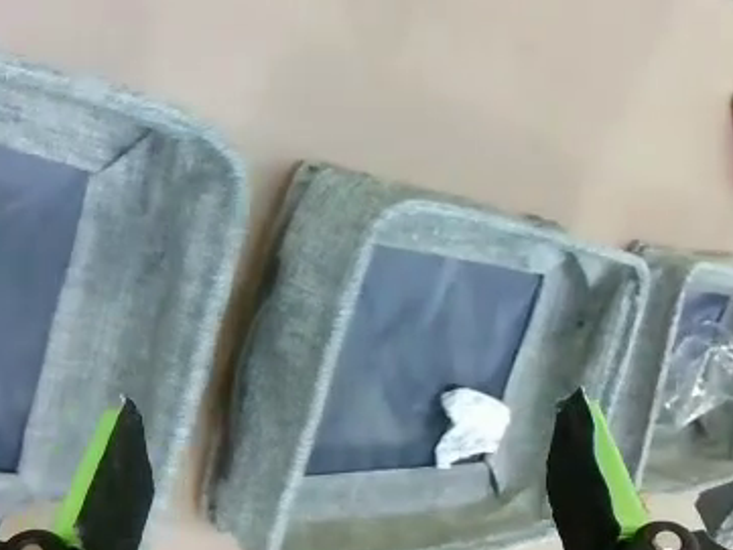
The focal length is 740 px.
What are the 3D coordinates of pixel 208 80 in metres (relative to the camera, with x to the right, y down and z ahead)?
(-0.080, -0.098, 0.357)

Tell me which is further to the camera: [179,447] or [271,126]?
[271,126]

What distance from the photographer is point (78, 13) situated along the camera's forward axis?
1.011 feet

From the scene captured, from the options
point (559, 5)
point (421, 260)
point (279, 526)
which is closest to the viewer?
point (279, 526)

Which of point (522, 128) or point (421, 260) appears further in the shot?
point (522, 128)

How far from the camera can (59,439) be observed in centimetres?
34.5

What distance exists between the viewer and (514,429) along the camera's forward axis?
1.854ft

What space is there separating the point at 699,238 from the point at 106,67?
615mm

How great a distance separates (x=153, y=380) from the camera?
0.319 m

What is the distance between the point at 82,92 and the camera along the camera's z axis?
9.40 inches

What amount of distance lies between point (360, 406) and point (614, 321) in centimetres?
20.3

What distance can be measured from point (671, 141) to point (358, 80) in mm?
367

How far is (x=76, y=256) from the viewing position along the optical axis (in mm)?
332

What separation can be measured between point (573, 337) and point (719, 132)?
31.9 cm

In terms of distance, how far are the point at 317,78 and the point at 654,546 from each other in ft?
1.123

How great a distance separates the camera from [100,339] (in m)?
0.346

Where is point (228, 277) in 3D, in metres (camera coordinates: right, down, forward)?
(-0.056, 0.001, 0.295)

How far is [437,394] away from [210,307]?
255mm

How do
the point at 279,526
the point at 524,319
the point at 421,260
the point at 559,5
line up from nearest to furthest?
the point at 279,526 → the point at 421,260 → the point at 559,5 → the point at 524,319

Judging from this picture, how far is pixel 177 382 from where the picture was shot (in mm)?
301

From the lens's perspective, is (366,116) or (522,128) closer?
(366,116)

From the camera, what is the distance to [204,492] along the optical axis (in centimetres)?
41.9

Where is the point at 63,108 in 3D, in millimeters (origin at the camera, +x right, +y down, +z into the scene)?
(-136, -74, 307)
